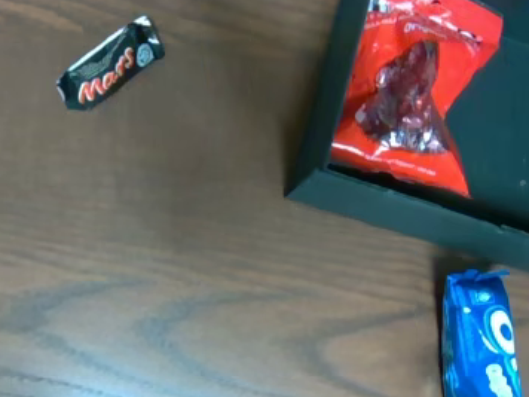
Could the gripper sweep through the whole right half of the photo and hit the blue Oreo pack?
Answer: Yes.
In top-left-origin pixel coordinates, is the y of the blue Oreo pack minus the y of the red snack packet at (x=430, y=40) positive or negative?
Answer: Positive.
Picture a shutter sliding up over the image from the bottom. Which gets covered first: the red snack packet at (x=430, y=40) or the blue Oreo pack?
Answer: The blue Oreo pack.
